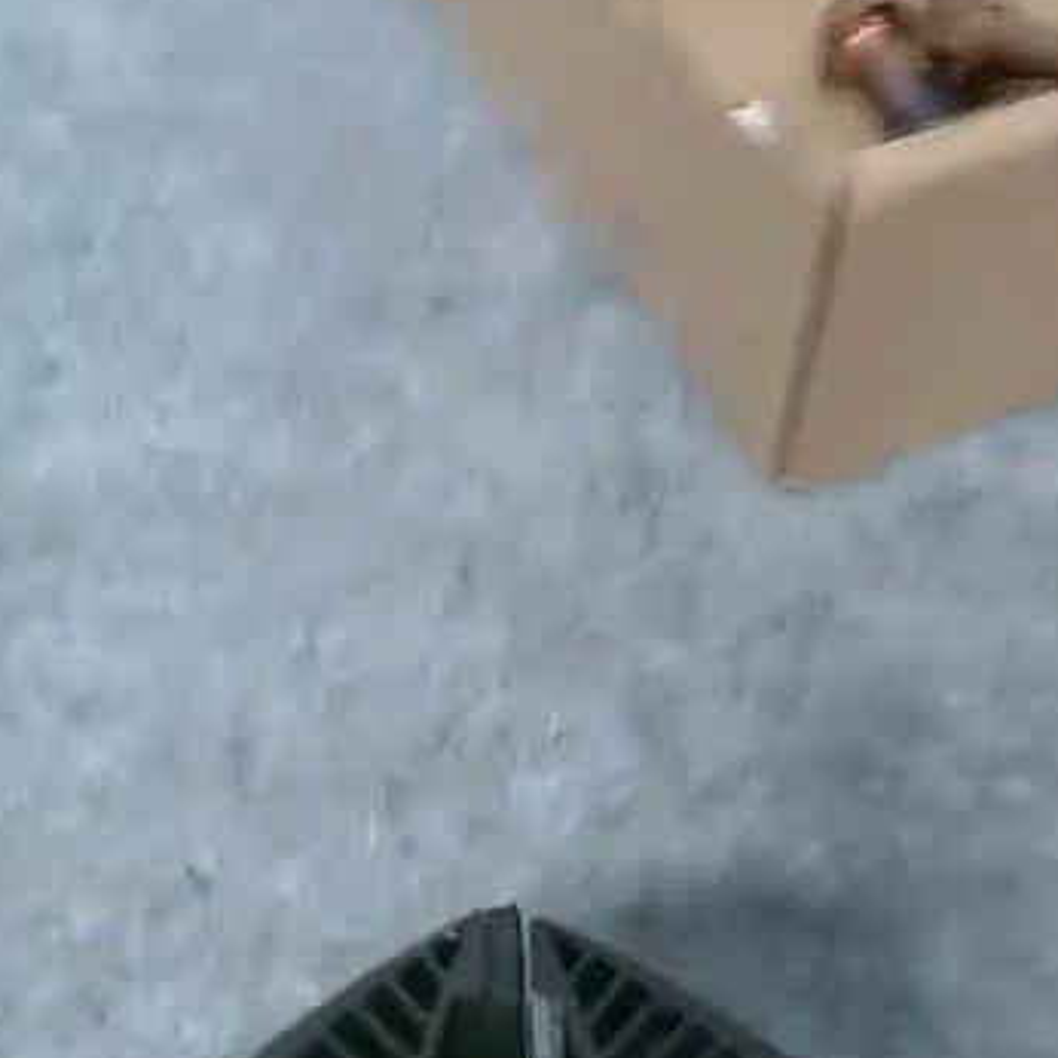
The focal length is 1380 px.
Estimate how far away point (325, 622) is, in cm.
21.8
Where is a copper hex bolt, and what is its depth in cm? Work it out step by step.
Position in the image: (869, 32)
Endpoints: (838, 84), (919, 42)
Apparent size = √((919 - 838)² + (84 - 42)²) = 91 px
Real size ≈ 1.8 cm
Distance = focal length · real size / apparent size = 1380 · 1.8 / 91 = 27.3 cm
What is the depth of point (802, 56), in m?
0.289
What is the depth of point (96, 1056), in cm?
18.4
